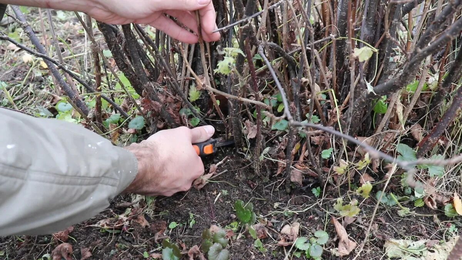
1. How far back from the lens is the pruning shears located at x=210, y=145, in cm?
93.8 cm.
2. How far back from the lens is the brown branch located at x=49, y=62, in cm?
99.7 cm.
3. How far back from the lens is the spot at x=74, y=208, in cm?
75.0 cm.
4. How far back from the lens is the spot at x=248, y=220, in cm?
86.3 cm.
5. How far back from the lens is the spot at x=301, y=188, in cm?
90.7 cm.
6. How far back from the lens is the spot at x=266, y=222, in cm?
87.8 cm.
